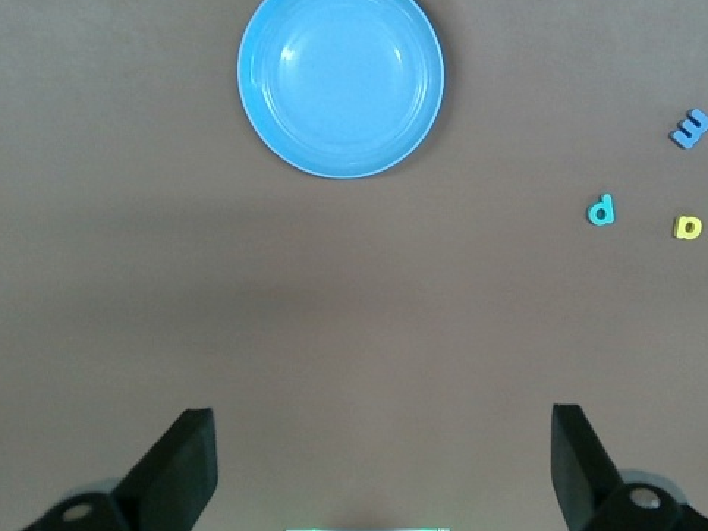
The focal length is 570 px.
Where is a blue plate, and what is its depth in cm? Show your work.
Pixel: (340, 62)
Edges: (268, 145), (412, 1)
Size in pixels = sqrt((412 - 268)**2 + (145 - 1)**2) = 204 px
Real size ~ 19.6 cm
Distance from the camera = focal length * real size / size in pixels = 570 * 19.6 / 204 = 54.8 cm
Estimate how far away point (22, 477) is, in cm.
65.6
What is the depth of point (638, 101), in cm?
57.0
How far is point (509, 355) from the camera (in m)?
0.624
